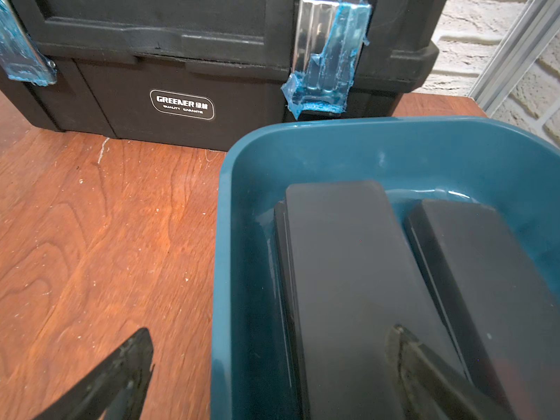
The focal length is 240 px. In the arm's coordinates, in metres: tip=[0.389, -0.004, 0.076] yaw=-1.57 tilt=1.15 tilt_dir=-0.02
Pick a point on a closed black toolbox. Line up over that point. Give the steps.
Closed black toolbox: pixel (180, 72)
Going straight down, the gripper lands at: (267, 364)
Offset right in the picture: about -0.075 m
Offset up in the picture: about 0.174 m
Picture right, in the arm's axes = (cos(yaw), sin(yaw)) = (cos(-1.57), sin(-1.57)) = (0.001, -1.000)
Picture up, in the arm's axes = (-sin(yaw), cos(yaw)) = (1.000, 0.001)
Move = offset right * picture right + offset up * picture up = -0.075 * (0.001, -1.000) + 0.174 * (1.000, 0.001) = (0.174, 0.075) m
New position = tip + move = (0.389, -0.004) + (0.174, 0.075) = (0.563, 0.071) m
Distance to move = sqrt(0.174^2 + 0.075^2) = 0.189 m
Lined up to begin with (within 0.02 m)? 0.189 >= 0.02, so no
